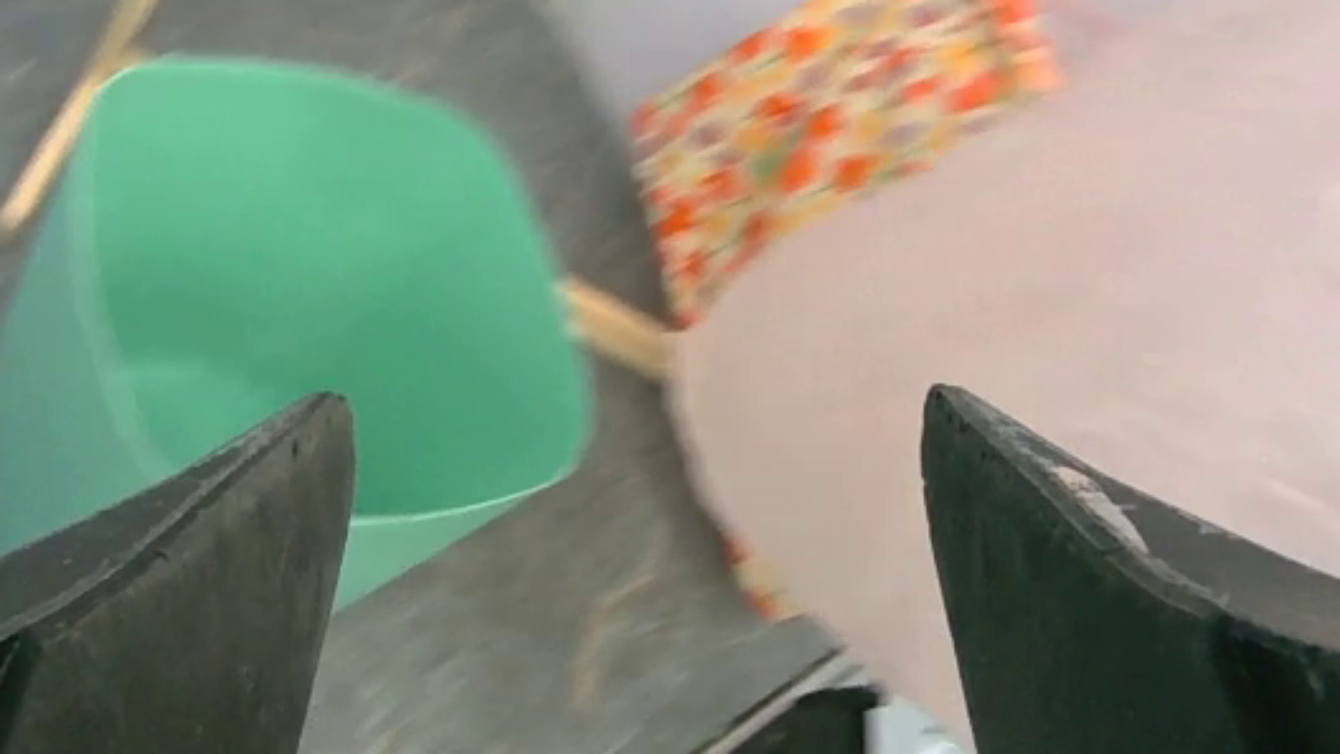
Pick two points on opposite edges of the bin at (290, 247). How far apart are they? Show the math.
Real size ~ 23.4 cm
Edges: (16, 294), (582, 370)
Apparent size = sqrt((582 - 16)**2 + (370 - 294)**2) = 571 px
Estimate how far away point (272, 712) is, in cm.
11.7
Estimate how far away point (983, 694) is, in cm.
12.3
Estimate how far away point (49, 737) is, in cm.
7.4
